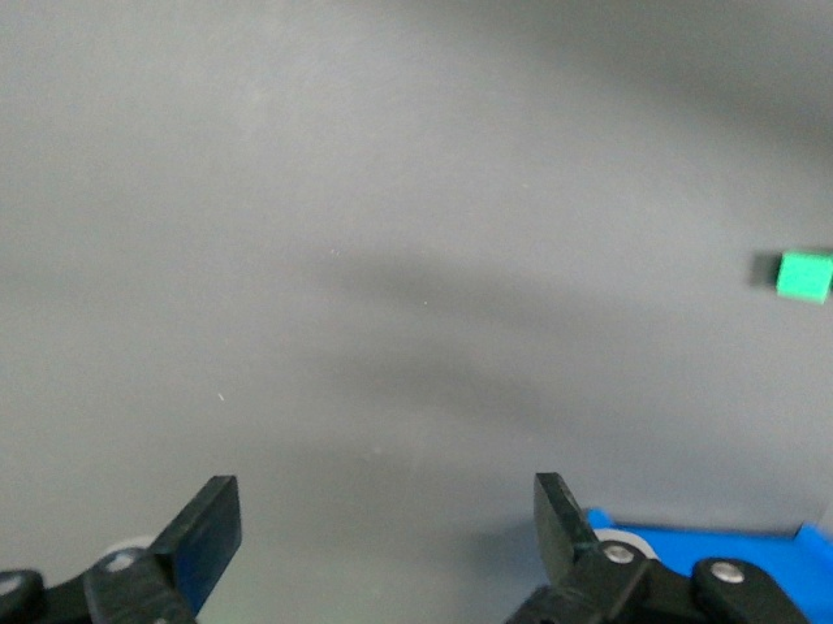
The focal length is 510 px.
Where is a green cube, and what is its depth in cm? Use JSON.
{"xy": [805, 276], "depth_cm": 47.5}
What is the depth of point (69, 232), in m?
0.415
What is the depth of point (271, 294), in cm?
44.8
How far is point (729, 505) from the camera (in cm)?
57.2
